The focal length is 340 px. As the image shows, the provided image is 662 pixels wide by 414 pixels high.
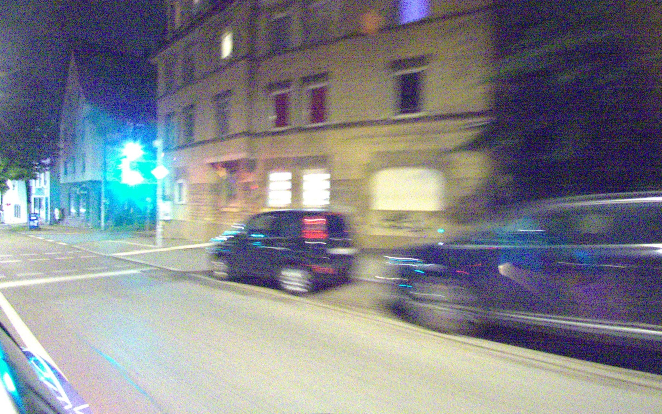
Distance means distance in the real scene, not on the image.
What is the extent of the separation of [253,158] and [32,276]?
825 centimetres

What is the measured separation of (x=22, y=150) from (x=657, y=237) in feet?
127

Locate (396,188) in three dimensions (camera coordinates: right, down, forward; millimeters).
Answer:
(2435, -573, 11897)

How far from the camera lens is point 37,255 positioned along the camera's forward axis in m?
12.6

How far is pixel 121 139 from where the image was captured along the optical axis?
1157 inches

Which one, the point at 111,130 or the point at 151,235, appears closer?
the point at 151,235

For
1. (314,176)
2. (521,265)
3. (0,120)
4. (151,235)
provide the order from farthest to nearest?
1. (0,120)
2. (151,235)
3. (314,176)
4. (521,265)

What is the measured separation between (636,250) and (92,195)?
1300 inches

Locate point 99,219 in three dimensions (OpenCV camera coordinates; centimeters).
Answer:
(-1953, 115, 2972)

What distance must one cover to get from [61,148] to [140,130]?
15.8 meters

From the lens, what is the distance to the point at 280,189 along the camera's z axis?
47.2 feet

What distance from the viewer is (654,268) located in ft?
9.82

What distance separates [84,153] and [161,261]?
24.8 meters

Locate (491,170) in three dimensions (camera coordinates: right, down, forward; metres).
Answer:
(5.12, -1.07, 10.63)

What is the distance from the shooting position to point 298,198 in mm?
13515

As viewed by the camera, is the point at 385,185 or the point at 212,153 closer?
the point at 385,185

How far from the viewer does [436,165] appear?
1112cm

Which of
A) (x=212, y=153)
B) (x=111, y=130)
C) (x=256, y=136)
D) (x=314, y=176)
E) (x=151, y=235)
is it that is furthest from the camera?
(x=111, y=130)

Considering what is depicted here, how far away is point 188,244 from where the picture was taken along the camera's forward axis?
627 inches

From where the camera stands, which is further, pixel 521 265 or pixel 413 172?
pixel 413 172

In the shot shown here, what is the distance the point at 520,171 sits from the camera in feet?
42.8

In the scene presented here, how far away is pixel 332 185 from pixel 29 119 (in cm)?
3006

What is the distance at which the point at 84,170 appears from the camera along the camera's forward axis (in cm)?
2979
